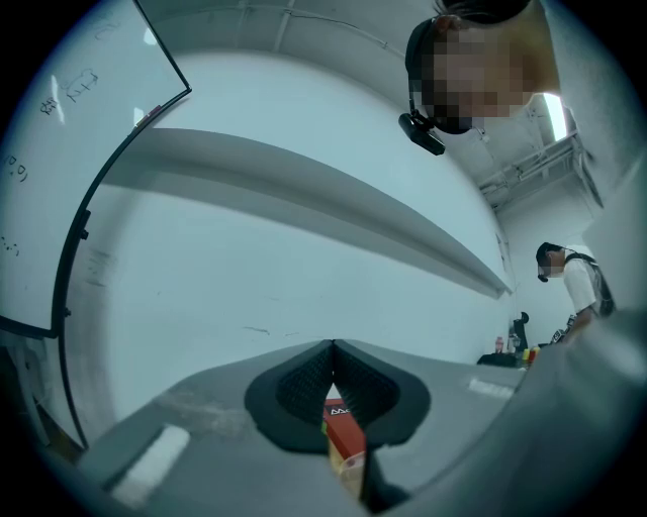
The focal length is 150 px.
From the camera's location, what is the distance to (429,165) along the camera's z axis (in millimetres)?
772

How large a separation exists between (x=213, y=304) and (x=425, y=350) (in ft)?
2.885

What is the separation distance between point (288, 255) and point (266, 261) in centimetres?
7.0

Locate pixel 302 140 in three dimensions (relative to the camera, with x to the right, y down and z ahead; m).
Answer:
(-0.073, -0.371, 0.398)

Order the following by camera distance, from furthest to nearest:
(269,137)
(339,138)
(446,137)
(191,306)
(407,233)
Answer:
(446,137) > (407,233) > (339,138) > (269,137) > (191,306)

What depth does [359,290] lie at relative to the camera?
1.750 ft

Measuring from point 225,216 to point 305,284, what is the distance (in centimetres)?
33.0

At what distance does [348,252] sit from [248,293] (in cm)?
35.9

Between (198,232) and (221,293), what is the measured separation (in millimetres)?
196

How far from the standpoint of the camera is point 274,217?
47.6 cm

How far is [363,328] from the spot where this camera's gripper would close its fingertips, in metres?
0.452

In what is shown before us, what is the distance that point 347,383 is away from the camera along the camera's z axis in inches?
3.32

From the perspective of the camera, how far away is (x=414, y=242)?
732 millimetres

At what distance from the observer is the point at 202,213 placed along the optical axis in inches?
15.19

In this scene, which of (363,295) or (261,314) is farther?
(363,295)

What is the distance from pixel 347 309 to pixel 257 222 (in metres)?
0.409

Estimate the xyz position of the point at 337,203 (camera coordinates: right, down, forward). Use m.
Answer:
(0.042, -0.222, 0.571)

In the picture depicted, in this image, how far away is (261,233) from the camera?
448 millimetres

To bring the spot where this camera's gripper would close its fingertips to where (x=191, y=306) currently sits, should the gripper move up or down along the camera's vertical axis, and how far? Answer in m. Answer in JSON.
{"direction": "down", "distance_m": 0.071}

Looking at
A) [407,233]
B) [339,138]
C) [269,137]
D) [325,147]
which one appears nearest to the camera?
[269,137]

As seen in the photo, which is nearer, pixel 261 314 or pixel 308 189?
pixel 261 314

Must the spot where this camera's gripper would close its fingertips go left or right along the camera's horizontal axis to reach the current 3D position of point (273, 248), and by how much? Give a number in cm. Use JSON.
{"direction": "left", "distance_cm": 17.0}

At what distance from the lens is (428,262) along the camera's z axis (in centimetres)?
74.4

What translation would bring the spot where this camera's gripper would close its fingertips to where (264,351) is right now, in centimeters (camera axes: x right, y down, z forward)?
(-17.9, 20.0, 25.6)

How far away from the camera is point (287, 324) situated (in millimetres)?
412

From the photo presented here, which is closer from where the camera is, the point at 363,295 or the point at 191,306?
the point at 191,306

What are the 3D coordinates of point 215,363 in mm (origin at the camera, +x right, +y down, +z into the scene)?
(-293, 274, 306)
